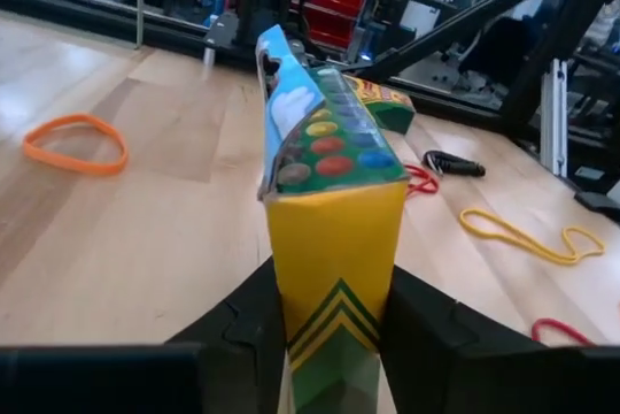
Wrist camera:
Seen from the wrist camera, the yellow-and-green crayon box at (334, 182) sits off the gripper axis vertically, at 3.8 cm up.
